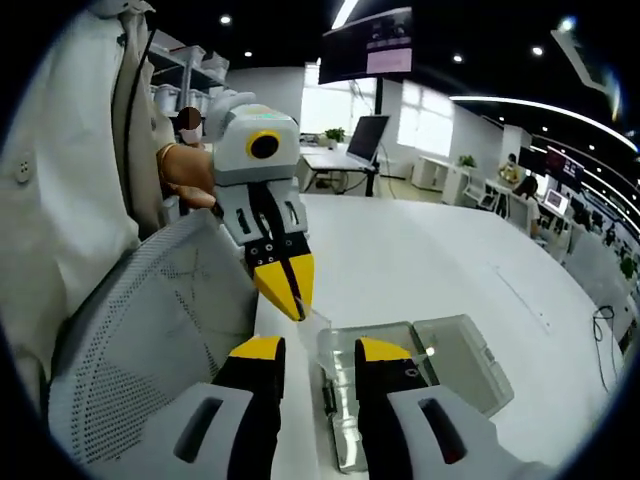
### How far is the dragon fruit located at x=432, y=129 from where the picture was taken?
No dragon fruit in view

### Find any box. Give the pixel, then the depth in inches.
x=345, y=410, 6.7 inches

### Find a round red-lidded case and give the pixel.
Round red-lidded case not visible

